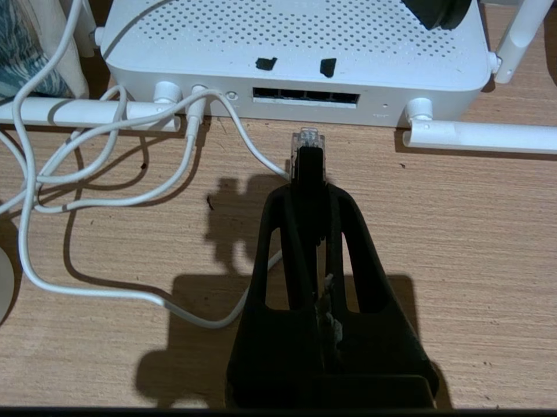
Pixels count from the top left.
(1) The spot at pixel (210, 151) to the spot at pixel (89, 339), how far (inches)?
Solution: 4.3 in
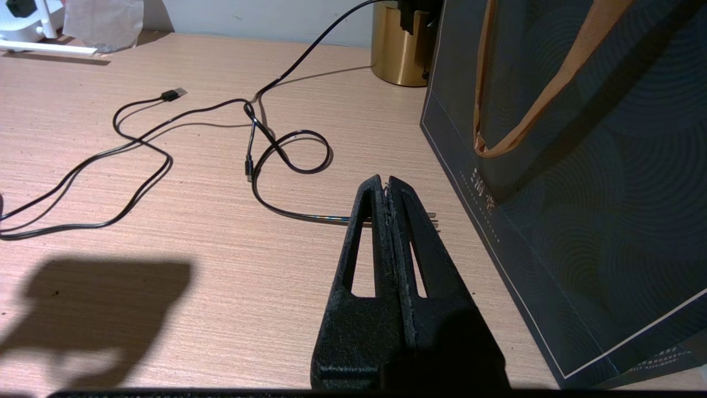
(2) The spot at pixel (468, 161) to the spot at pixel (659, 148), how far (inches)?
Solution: 6.9 in
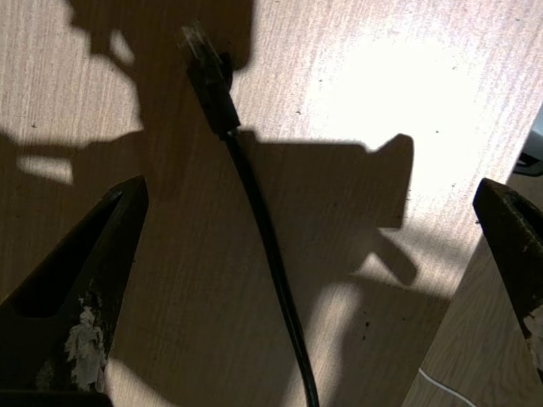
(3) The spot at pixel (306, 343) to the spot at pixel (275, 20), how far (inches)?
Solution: 5.4 in
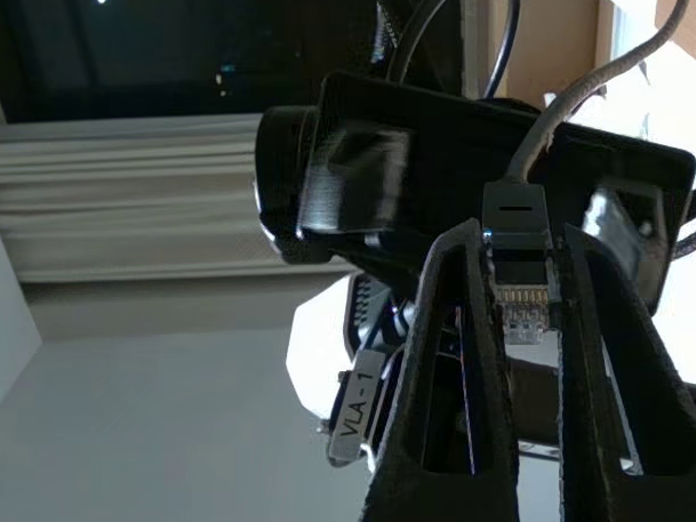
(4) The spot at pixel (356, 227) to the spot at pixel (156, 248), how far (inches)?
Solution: 136.3 in
